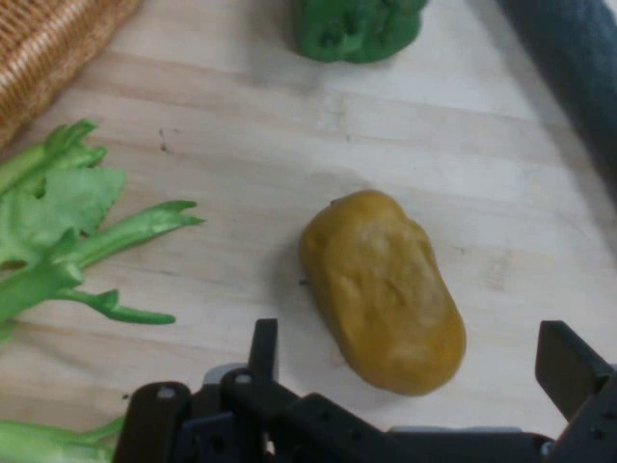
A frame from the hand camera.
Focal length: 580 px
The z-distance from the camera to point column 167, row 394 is 12.0 cm.
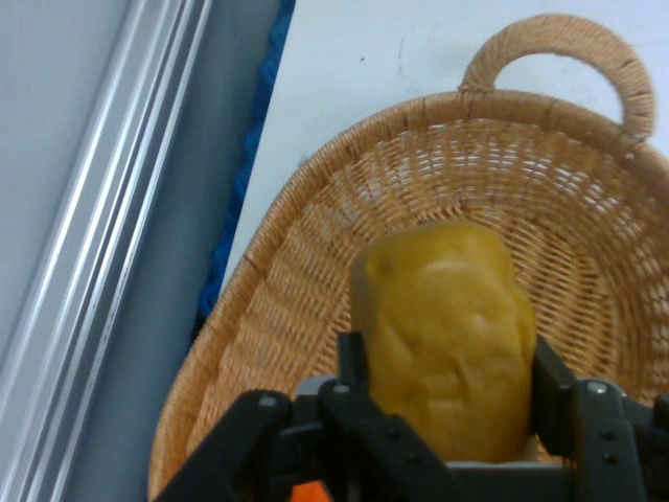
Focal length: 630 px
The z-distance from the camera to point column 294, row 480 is 13.3 cm.
